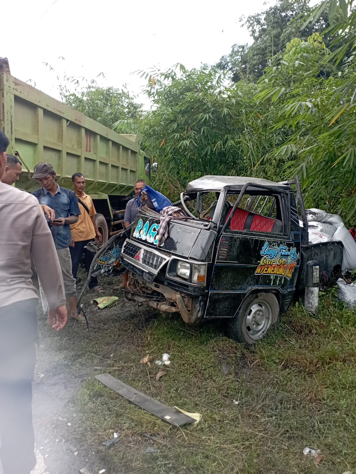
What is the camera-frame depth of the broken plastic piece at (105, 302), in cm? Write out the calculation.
Opposite edges: (93, 304), (118, 298)
Physical size across the line of sight: about 35.4 cm
Size in pixels = sqrt((118 - 93)^2 + (304 - 298)^2) = 26 px
Focal length: about 360 px
Depth = focal length * physical size / size in pixels = 360 * 35.4 / 26 = 490.2 cm
